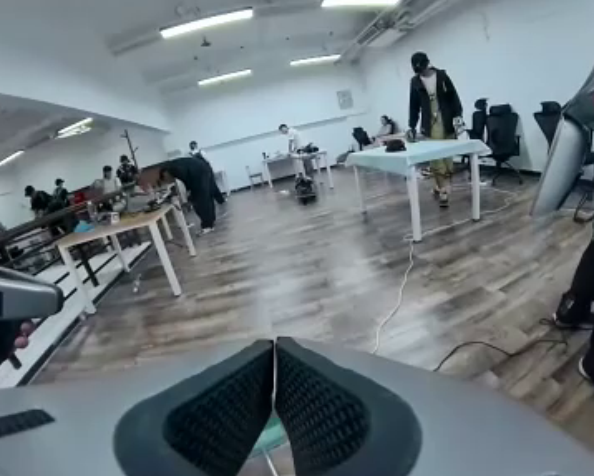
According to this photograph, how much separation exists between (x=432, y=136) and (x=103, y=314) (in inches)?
151.70

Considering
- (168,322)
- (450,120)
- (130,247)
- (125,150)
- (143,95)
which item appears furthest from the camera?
(125,150)

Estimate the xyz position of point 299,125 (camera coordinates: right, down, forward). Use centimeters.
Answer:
(9.4, -300.4, 629.0)

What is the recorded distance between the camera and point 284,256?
2444 millimetres

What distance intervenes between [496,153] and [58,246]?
5409 millimetres

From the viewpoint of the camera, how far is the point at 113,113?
303.7 cm

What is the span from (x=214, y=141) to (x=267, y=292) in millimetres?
5384

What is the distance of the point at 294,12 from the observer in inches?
134.87

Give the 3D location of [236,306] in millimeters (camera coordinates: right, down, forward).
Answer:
(-438, 504, 1787)

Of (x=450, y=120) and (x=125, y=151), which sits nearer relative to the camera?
(x=450, y=120)

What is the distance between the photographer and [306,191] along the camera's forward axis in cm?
438.1

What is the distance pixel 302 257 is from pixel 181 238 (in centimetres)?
232.3

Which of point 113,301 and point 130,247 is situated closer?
point 113,301

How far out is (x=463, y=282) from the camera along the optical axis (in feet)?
4.868

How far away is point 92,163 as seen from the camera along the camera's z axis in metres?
4.937

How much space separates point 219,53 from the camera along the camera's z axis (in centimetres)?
462.7

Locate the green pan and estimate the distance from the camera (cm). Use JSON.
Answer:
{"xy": [269, 438], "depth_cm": 84.9}

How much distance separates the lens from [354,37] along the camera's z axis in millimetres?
5146
